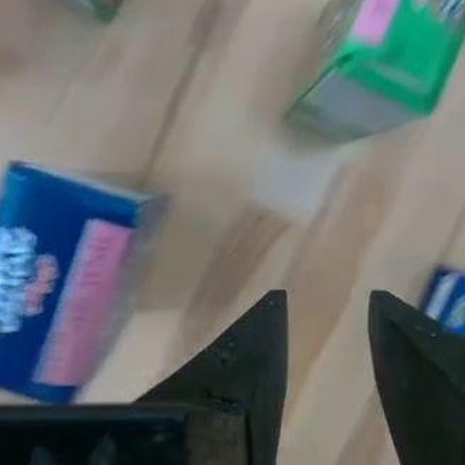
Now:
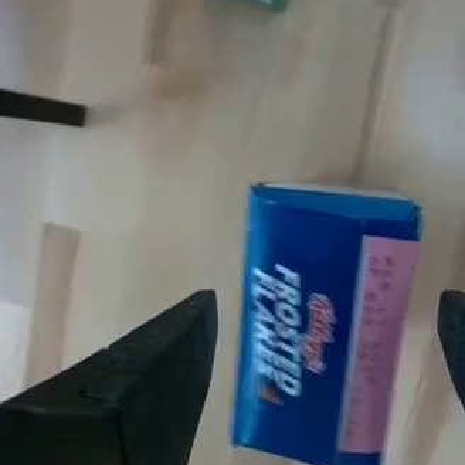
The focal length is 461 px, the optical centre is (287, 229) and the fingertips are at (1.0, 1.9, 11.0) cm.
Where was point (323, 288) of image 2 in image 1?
[52, 251]
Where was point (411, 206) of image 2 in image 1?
[134, 204]
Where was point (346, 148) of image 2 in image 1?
[137, 155]
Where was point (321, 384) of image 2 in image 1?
[32, 326]
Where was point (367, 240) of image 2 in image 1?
[94, 221]
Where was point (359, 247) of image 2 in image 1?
[83, 225]
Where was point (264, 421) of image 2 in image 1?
out of view
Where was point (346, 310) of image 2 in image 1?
[64, 270]
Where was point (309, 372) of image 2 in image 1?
[26, 315]
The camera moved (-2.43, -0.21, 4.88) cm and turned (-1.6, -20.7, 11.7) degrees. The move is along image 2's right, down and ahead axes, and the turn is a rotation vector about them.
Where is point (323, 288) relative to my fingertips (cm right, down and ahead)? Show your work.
Match in image 1: (52, 251)
Lens distortion: small
Without the rotation = (52, 251) rotated by (1.6, 20.7, -11.7) degrees = (242, 263)
Disparity in x = 242 − 323 = -81 px
Pixels from centre = 242 − 287 = -45 px
Depth = (focal length × move right − pixels from centre × move ahead) ÷ disparity = (461 × (-2.43) − (-45) × 4.88) ÷ (-81) = (-1120.23 − (-219.6)) ÷ (-81) = -900.63 ÷ (-81) = 11.1 cm
Right of the camera = (x − centre x) × depth ÷ focal length = (323 − 287) × 11.1 ÷ 461 = 0.9 cm
Down from the camera = (y − centre y) × depth ÷ focal length = (288 − 229) × 11.1 ÷ 461 = 1.4 cm
From the fingertips = (right, down, depth) − fingertips = (0.9, 1.4, 11.1) − (1.0, 1.9, 11.0) = (-0.1, -0.5, 0.1) cm
Would the fingertips close on that exact spot? yes
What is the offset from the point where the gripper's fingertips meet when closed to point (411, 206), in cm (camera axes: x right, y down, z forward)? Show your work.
Match in image 1: (134, 204)
Lens distortion: small
Without the rotation = (134, 204) rotated by (1.6, 20.7, -11.7) degrees = (302, 206)
Disparity in x = 302 − 411 = -109 px
Pixels from centre = 302 − 287 = 15 px
Depth = (focal length × move right − pixels from centre × move ahead) ÷ disparity = (461 × (-2.43) − 15 × 4.88) ÷ (-109) = (-1120.23 − 73.2) ÷ (-109) = -1193.43 ÷ (-109) = 10.9 cm
Right of the camera = (x − centre x) × depth ÷ focal length = (411 − 287) × 10.9 ÷ 461 = 2.9 cm
Down from the camera = (y − centre y) × depth ÷ focal length = (206 − 229) × 10.9 ÷ 461 = -0.5 cm
From the fingertips = (right, down, depth) − fingertips = (2.9, -0.5, 10.9) − (1.0, 1.9, 11.0) = (1.9, -2.4, -0.1) cm
Would the fingertips close on that exact spot? no
